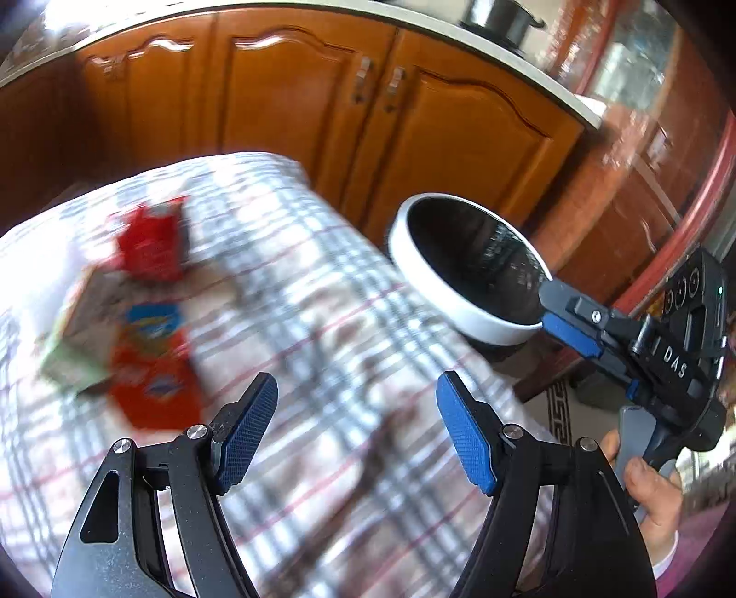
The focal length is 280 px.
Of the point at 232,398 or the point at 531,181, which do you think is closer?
the point at 232,398

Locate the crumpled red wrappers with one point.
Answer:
[150,243]

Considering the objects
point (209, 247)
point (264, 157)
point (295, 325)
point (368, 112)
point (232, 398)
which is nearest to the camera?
point (232, 398)

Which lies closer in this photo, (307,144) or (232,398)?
(232,398)

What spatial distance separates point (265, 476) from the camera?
0.401 ft

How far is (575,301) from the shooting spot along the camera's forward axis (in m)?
0.122

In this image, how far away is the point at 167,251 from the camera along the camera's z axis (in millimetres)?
154

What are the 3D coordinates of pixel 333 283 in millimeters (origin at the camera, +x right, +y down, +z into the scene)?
(-16, -15, 213)

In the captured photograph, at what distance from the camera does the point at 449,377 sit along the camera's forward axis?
106 mm

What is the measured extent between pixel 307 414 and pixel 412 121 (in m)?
0.606

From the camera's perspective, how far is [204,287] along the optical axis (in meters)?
0.186

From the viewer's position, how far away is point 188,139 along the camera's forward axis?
0.632m

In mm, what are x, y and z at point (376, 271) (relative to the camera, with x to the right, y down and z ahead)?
(17, -25, 224)

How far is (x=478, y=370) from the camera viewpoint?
19.1 cm

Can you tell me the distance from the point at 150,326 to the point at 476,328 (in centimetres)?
24.4

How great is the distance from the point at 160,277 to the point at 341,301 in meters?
0.130

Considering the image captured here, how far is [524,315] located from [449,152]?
42.7 cm

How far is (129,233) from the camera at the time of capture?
139 mm
